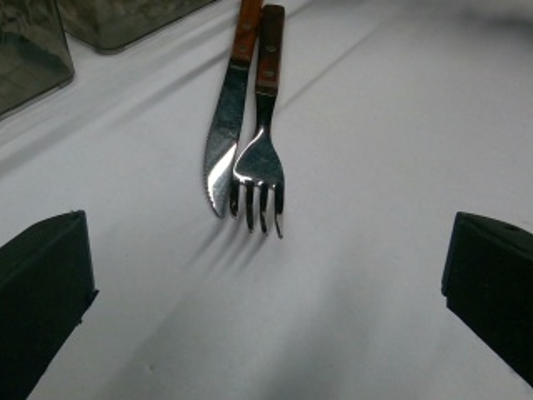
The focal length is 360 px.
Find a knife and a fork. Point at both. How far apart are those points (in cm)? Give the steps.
Knife: pixel (224, 135), depth: about 17.9 cm
Fork: pixel (257, 170), depth: about 16.8 cm
Gap across the image: about 2.4 cm
Depth gap = 17.9 - 16.8 = 1.1 cm
Straight-line distance = sqrt(gap across the image^2 + depth gap^2) = sqrt(2.4^2 + 1.1^2) = 2.6 cm
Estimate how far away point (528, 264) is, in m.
0.06
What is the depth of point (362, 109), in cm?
21.1
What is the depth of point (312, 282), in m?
0.14
